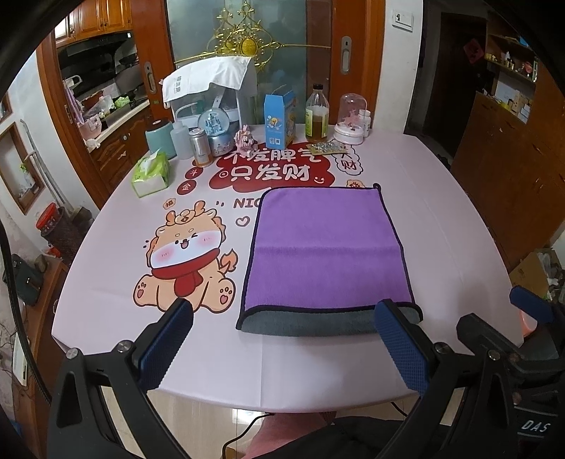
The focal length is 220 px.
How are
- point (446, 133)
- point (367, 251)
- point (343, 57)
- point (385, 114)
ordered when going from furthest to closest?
point (446, 133) → point (385, 114) → point (343, 57) → point (367, 251)

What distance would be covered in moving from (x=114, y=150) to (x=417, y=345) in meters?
1.894

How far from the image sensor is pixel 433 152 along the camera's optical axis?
2.167m

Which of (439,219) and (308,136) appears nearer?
(439,219)

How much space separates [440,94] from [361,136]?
2.964m

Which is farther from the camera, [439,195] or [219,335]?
[439,195]

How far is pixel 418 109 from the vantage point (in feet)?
7.883

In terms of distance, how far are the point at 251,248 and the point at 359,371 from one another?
0.285 metres

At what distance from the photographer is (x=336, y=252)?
39.1 centimetres

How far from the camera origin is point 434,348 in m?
0.063

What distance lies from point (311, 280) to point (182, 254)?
257 millimetres

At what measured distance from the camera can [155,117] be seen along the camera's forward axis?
76.6 centimetres

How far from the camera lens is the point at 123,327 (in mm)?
302

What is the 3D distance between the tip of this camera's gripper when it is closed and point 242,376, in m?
0.220

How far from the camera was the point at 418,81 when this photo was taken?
2060mm

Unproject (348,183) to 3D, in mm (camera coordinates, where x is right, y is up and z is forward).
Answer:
(174, 144, 528)

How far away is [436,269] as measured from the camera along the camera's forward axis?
1.170 feet

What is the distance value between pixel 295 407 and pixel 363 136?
78.3 centimetres

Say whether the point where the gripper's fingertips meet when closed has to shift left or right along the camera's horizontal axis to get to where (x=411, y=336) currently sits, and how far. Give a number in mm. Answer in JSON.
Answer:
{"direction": "right", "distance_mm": 56}

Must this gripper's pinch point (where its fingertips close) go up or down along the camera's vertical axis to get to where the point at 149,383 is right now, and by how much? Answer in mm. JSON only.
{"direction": "down", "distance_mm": 22}

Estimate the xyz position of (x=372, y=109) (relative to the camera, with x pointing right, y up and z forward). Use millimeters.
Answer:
(373, 526, 713)

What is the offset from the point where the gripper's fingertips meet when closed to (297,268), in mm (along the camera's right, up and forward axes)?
(28, -16, 243)

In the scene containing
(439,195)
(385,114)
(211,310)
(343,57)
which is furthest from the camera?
(385,114)

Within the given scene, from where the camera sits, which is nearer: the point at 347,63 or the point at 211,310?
the point at 211,310

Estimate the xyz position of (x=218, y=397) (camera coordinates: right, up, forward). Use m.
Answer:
(-0.091, -0.230, 0.244)

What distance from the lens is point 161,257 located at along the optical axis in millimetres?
400

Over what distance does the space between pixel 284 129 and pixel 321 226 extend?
0.339 metres
